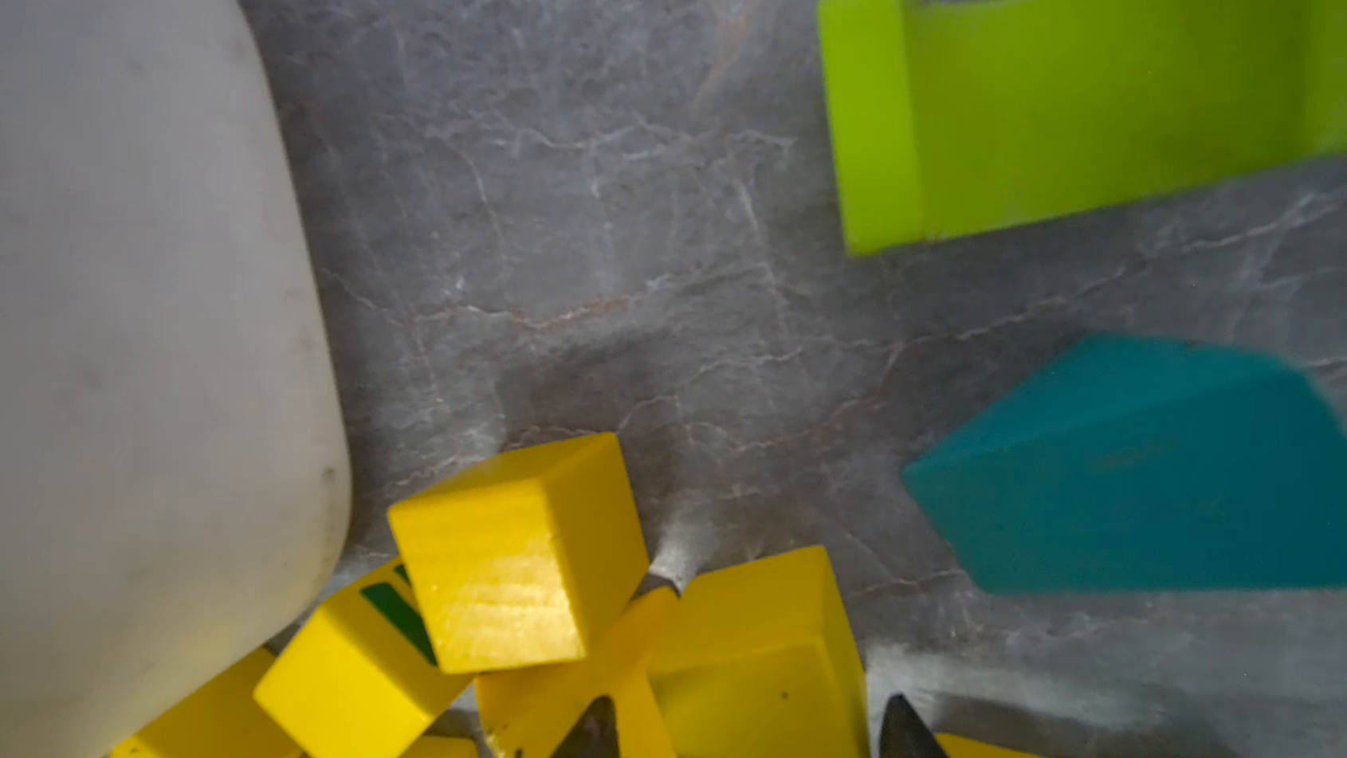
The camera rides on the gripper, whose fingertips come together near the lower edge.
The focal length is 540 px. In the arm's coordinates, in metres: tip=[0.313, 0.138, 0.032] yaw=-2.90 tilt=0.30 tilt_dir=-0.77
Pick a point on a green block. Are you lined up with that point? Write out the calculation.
Green block: pixel (1130, 83)
Spot straight below the gripper: (746, 733)
Offset right in the image: about 0.049 m
Offset up in the image: about 0.096 m
Image right, in the arm's axes = (cos(yaw), sin(yaw)) = (cos(-2.90), sin(-2.90)) = (-0.971, -0.239)
Image up, in the arm's axes = (-sin(yaw), cos(yaw)) = (0.239, -0.971)
Move = offset right * image right + offset up * image up = 0.049 * (-0.971, -0.239) + 0.096 * (0.239, -0.971) = (-0.025, -0.105) m
Target = tip + move = (0.313, 0.138) + (-0.025, -0.105) = (0.288, 0.033) m
Length of the move = sqrt((-0.025)^2 + (-0.105)^2) = 0.108 m
Lined up (within 0.02 m)? 0.108 >= 0.02, so no
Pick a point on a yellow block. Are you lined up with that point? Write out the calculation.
Yellow block: pixel (519, 541)
Spot straight below the gripper: (746, 733)
Offset right in the image: about -0.035 m
Offset up in the image: about 0.035 m
Image right, in the arm's axes = (cos(yaw), sin(yaw)) = (cos(-2.90), sin(-2.90)) = (-0.971, -0.239)
Image up, in the arm's axes = (-sin(yaw), cos(yaw)) = (0.239, -0.971)
Move = offset right * image right + offset up * image up = -0.035 * (-0.971, -0.239) + 0.035 * (0.239, -0.971) = (0.042, -0.026) m
Target = tip + move = (0.313, 0.138) + (0.042, -0.026) = (0.355, 0.112) m
Length of the move = sqrt(0.042^2 + (-0.026)^2) = 0.049 m
Lined up (within 0.02 m)? 0.049 >= 0.02, so no
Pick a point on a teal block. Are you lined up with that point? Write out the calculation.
Teal block: pixel (1167, 465)
Spot straight below the gripper: (746, 733)
Offset right in the image: about 0.054 m
Offset up in the image: about 0.052 m
Image right, in the arm's axes = (cos(yaw), sin(yaw)) = (cos(-2.90), sin(-2.90)) = (-0.971, -0.239)
Image up, in the arm's axes = (-sin(yaw), cos(yaw)) = (0.239, -0.971)
Move = offset right * image right + offset up * image up = 0.054 * (-0.971, -0.239) + 0.052 * (0.239, -0.971) = (-0.040, -0.063) m
Target = tip + move = (0.313, 0.138) + (-0.040, -0.063) = (0.273, 0.075) m
Length of the move = sqrt((-0.040)^2 + (-0.063)^2) = 0.075 m
Lined up (within 0.02 m)? 0.075 >= 0.02, so no
